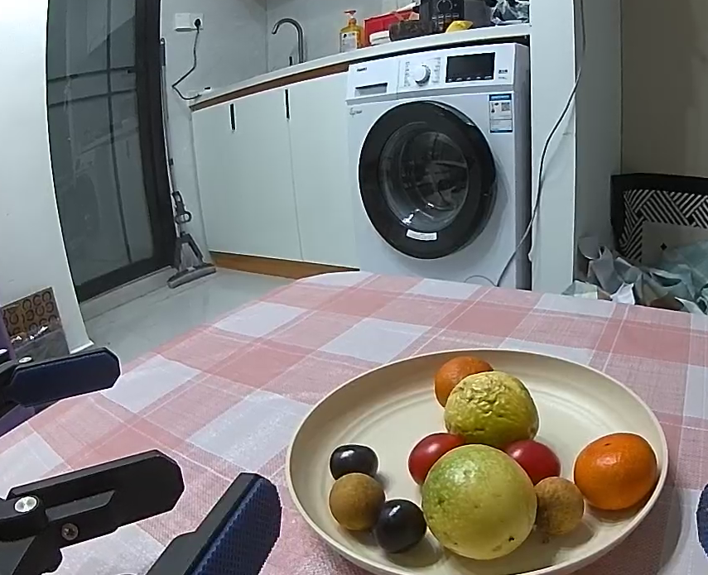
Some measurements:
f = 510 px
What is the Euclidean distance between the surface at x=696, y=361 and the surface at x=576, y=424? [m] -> 0.14 metres.
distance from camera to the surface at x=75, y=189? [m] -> 2.29 metres.
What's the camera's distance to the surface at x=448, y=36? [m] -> 1.42 metres.
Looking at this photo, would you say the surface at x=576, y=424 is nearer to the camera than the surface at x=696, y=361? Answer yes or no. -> Yes.
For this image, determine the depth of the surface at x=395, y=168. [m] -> 1.69 metres.
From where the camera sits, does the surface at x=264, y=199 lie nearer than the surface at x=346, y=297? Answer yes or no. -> No.
